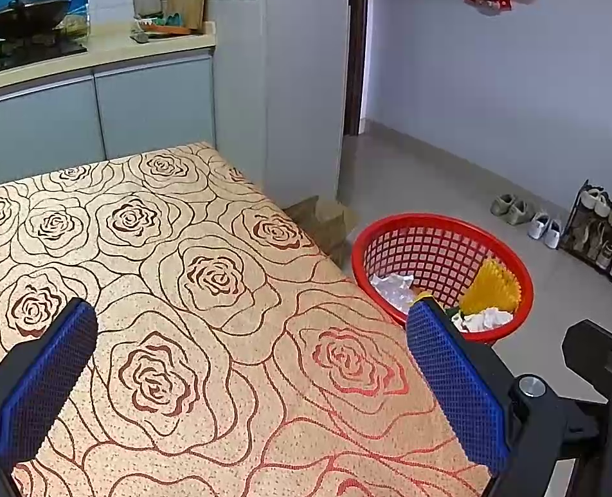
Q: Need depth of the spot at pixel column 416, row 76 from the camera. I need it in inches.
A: 84.0 in
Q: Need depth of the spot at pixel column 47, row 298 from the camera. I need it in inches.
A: 12.2 in
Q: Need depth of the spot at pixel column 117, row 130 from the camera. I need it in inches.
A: 40.6 in
